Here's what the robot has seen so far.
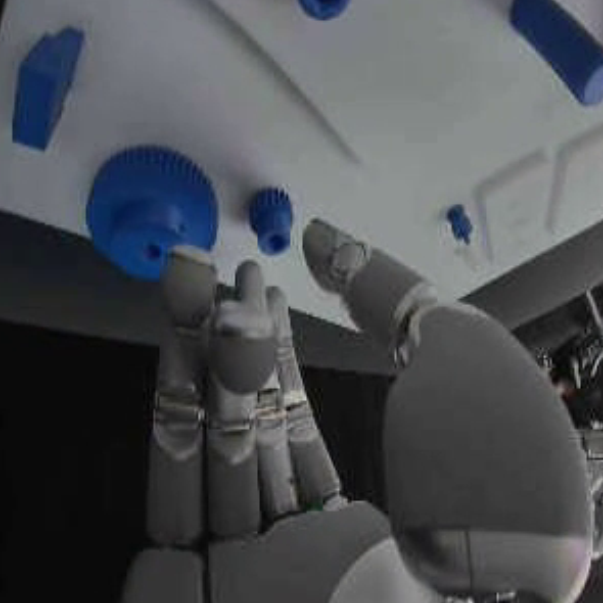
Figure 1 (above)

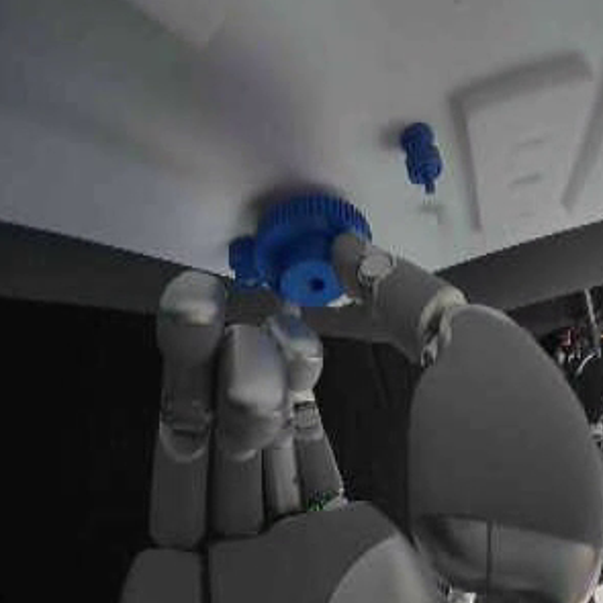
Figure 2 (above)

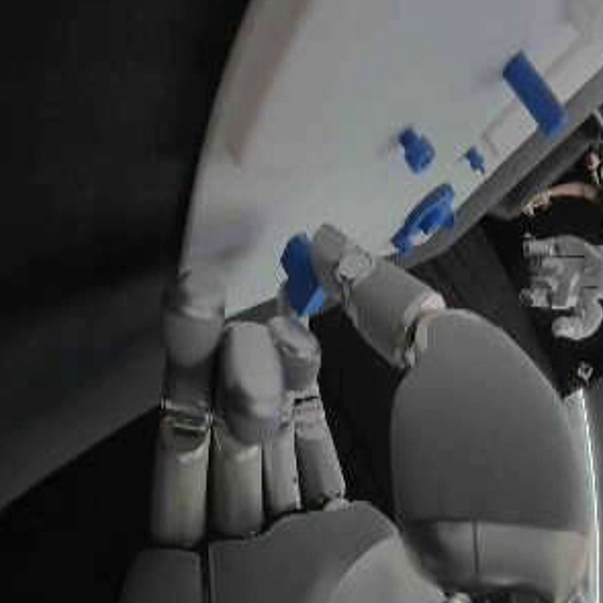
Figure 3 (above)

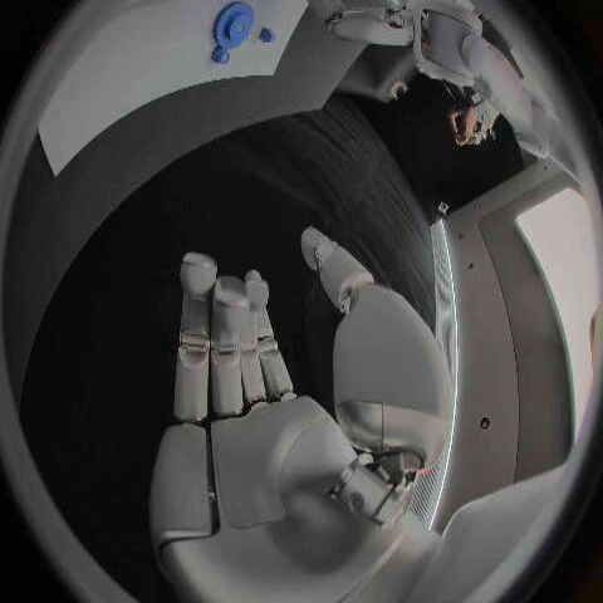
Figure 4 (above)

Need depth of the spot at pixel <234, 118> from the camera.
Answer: 26.7 centimeters.
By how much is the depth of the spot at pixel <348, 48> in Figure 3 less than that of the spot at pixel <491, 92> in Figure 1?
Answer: 3.0 centimeters.
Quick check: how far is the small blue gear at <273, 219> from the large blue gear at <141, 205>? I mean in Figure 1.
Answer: 5.6 centimeters.
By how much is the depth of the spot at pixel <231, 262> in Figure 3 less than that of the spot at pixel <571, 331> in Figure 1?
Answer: 75.9 centimeters.
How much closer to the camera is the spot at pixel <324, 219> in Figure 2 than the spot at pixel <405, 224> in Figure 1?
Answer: 4.8 centimeters.
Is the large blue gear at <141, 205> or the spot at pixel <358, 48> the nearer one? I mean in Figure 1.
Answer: The spot at pixel <358, 48>.
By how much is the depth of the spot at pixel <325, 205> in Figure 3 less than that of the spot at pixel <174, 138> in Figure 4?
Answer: 2.9 centimeters.
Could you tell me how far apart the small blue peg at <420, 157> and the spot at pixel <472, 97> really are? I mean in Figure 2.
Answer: 2.7 centimeters.
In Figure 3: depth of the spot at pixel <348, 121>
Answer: 8.7 centimeters.
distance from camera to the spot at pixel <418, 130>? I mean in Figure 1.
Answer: 11.0 centimeters.
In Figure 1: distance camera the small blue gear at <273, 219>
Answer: 12.1 centimeters.
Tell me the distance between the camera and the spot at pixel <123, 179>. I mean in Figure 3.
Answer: 7.7 centimeters.
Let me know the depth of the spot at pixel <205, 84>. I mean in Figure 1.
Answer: 8.7 centimeters.
